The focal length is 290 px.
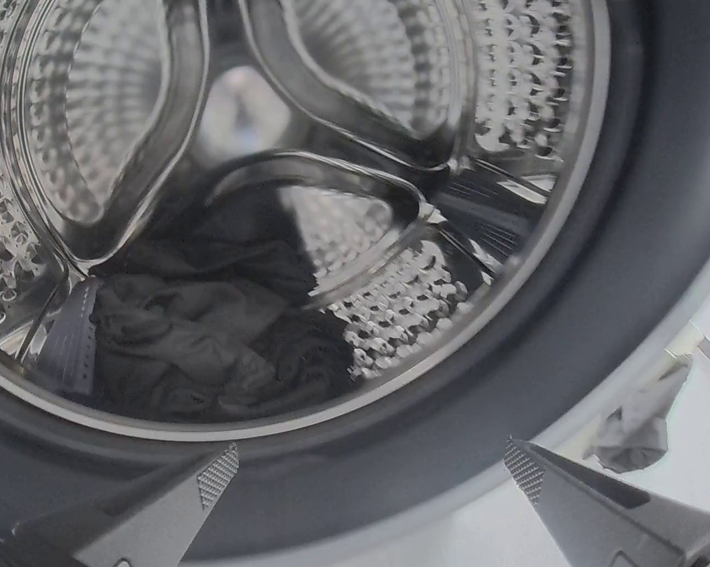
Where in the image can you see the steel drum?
[333,23]

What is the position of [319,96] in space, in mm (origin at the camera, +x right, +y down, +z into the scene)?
(-34, -175, 241)

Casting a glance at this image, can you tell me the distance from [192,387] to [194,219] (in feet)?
0.564

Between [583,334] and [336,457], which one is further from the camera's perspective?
[336,457]

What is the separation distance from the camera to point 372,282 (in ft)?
1.212

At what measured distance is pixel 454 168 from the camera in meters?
0.340

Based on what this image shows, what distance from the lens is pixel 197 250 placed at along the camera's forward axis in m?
0.265

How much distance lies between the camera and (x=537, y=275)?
0.138 meters

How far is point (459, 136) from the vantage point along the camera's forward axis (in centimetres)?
31.7

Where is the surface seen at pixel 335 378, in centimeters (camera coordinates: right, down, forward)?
(-1.5, 7.1, 20.9)

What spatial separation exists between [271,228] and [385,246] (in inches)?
6.07

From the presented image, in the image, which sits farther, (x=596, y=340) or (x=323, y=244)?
(x=323, y=244)

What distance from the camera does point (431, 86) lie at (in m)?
0.275

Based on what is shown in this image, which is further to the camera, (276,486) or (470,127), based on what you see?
(470,127)

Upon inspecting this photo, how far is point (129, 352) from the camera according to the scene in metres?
0.190

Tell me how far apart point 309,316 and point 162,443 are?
184mm

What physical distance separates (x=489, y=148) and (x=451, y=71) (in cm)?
9.8

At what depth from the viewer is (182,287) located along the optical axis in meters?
0.237
